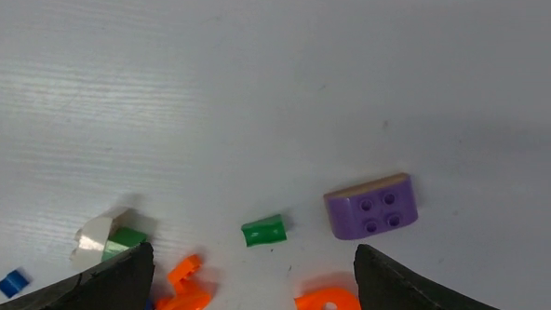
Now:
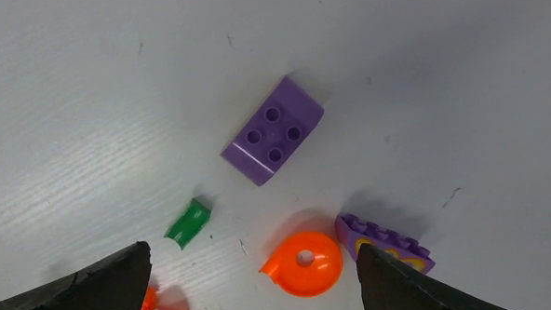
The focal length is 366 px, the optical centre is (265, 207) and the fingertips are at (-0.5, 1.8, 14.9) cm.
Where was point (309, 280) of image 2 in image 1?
out of view
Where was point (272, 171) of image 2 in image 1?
[359, 236]
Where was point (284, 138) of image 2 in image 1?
[385, 219]
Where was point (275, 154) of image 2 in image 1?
[371, 226]
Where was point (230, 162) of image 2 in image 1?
[327, 206]
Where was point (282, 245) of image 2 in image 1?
[323, 290]
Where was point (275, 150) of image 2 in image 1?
[373, 223]
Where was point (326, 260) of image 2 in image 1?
out of view
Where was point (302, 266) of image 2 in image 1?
out of view
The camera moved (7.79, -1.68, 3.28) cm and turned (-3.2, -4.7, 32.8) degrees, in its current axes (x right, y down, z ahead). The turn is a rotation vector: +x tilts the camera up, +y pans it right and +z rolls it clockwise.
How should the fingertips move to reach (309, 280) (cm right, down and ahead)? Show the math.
Same point in image 1: out of view, so can't triangulate
Depth by eye ≈ 25.3 cm
Right of the camera = (x − centre x) × depth / focal length = (309 − 265) × 25.3 / 366 = 3.0 cm
Down from the camera = (y − centre y) × depth / focal length = (280 − 207) × 25.3 / 366 = 5.0 cm
From the fingertips = (right, down, depth) − fingertips = (3.0, 5.0, 25.3) − (-0.5, 1.8, 14.9) = (3.5, 3.2, 10.4) cm
If I closed now, would that point be between the fingertips? no
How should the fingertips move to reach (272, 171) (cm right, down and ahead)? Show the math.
Same point in image 1: (359, 236)
Lens distortion: small
With the camera's turn undone = (359, 236) rotated by (3.2, 4.7, -32.8) degrees = (385, 152)
Shift in x = 385 − 272 = 113 px
Pixels from centre = 385 − 265 = 120 px
Depth = (focal length × move right − pixels from centre × move ahead) / shift = (366 × 7.79 − 120 × 3.28) / 113 = (2851.14 − 393.6) / 113 = 2457.54 / 113 = 21.7 cm
Right of the camera = (x − centre x) × depth / focal length = (272 − 265) × 21.7 / 366 = 0.4 cm
Down from the camera = (y − centre y) × depth / focal length = (171 − 207) × 21.7 / 366 = -2.1 cm
From the fingertips = (right, down, depth) − fingertips = (0.4, -2.1, 21.7) − (-0.5, 1.8, 14.9) = (0.9, -3.9, 6.8) cm
If I closed now, would that point be between the fingertips? no
